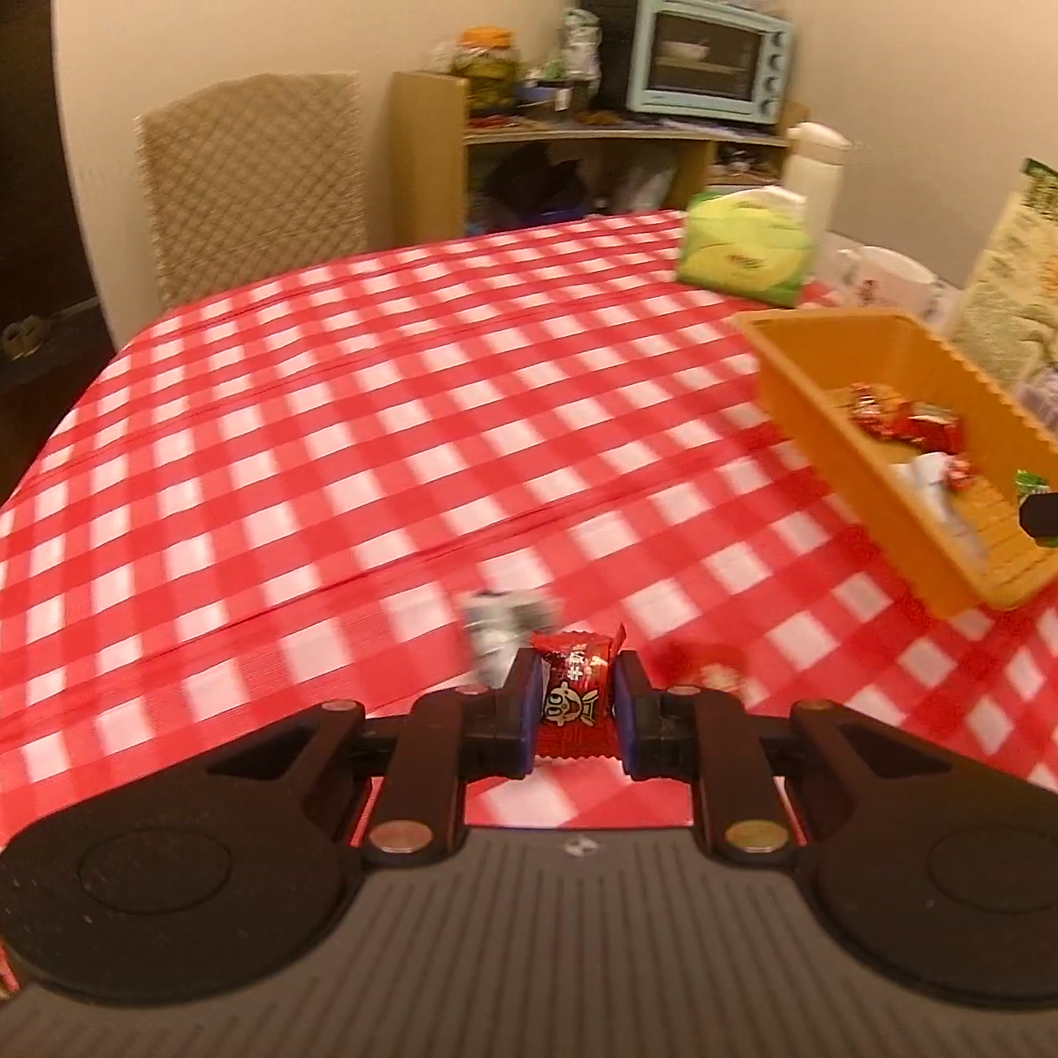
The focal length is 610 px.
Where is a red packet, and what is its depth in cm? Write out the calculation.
Position in the image: (575, 725)
Opposite edges: (578, 631), (582, 757)
Size in pixels = sqrt((582 - 578)^2 + (757 - 631)^2) = 126 px
True size: about 3.0 cm
Distance = focal length * true size / size in pixels = 610 * 3.0 / 126 = 14.5 cm
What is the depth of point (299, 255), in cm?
102.7
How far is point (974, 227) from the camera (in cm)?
97.4
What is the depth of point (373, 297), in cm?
52.7
